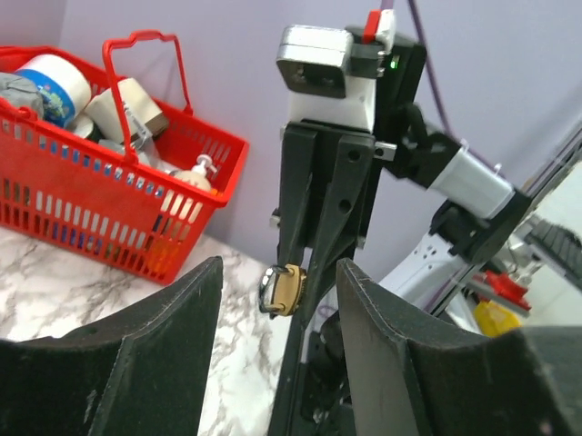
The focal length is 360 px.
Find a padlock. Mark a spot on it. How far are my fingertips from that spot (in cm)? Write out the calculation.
Where the fingertips would meet: at (278, 267), depth ≈ 14.9 cm
Padlock: at (284, 290), depth ≈ 21.1 cm
Ahead = object depth - fingertip depth = 21.1 - 14.9 = 6.2 cm
Right of the fingertips ≈ 0.1 cm
Down from the fingertips ≈ 2.2 cm
Total distance = √(ahead² + right² + down²) = √(6.2² + 0.1² + 2.2²) = 6.6 cm
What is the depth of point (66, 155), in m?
0.515
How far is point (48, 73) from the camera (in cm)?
60.3
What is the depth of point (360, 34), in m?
0.204
